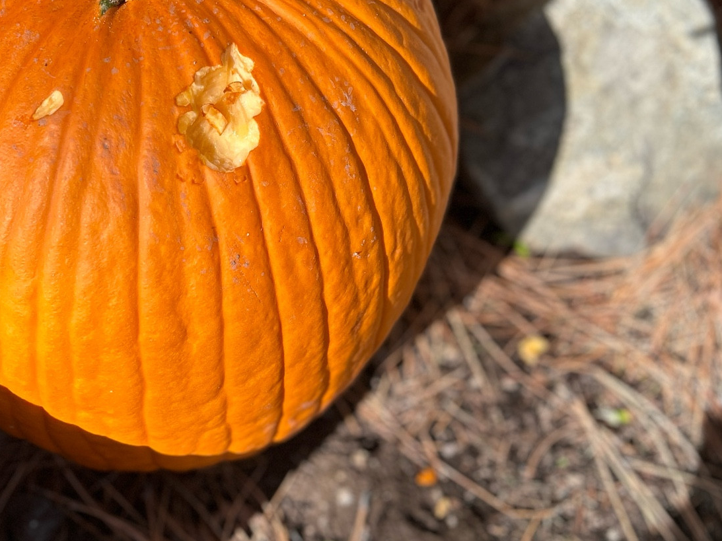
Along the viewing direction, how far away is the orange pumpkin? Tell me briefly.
About 57.3 centimetres from the camera.
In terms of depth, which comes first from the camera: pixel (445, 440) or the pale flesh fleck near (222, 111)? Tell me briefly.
Going with the pale flesh fleck near (222, 111).
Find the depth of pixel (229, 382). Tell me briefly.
Close to 61.7 centimetres.
